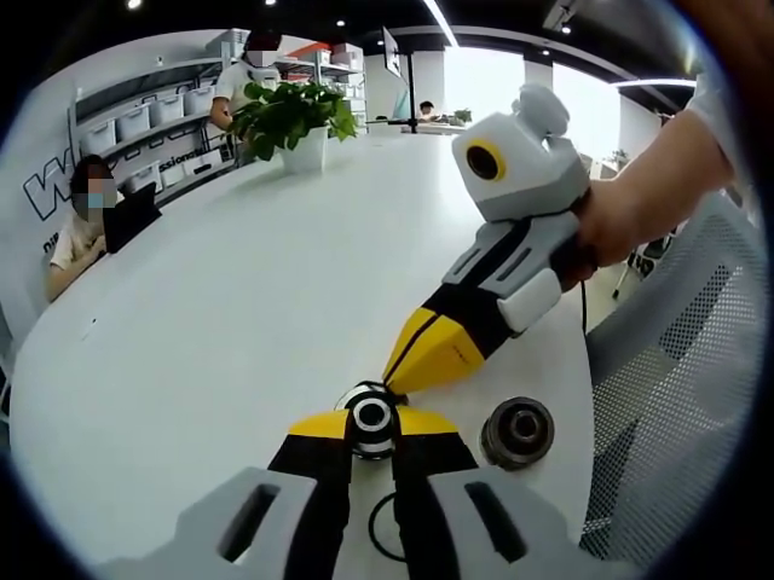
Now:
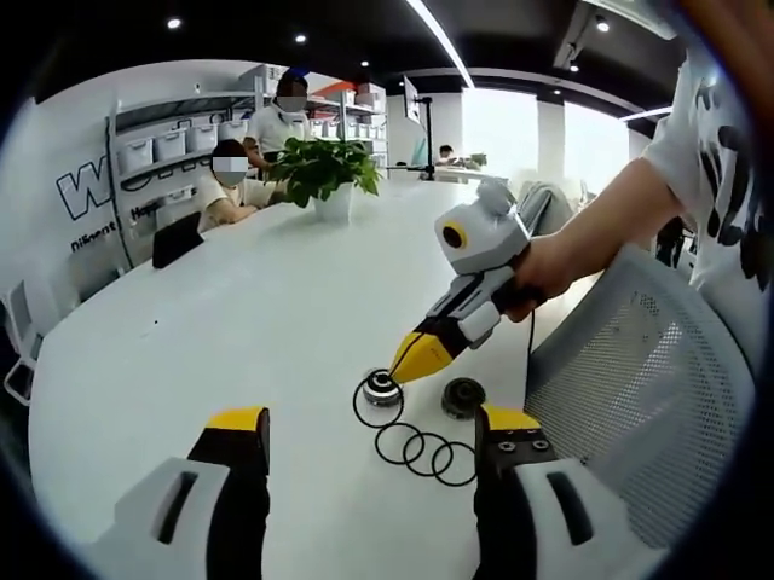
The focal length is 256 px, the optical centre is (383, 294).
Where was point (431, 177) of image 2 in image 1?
[413, 130]
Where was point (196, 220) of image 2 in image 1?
[153, 190]
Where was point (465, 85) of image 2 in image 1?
[447, 43]
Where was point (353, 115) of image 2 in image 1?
[329, 75]
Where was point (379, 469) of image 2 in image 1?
[380, 568]
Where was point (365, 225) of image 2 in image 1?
[342, 175]
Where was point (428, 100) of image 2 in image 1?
[409, 53]
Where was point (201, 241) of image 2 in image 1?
[159, 214]
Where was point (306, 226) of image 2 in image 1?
[273, 182]
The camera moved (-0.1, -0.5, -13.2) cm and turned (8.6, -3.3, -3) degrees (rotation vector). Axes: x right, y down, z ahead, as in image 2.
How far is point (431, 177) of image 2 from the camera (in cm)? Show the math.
Match in image 1: (413, 130)
Lens distortion: too large to triangulate
Estimated depth ≈ 193.9 cm
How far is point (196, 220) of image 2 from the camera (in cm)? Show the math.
Match in image 1: (153, 190)
Lens distortion: too large to triangulate
Estimated depth ≈ 70.6 cm
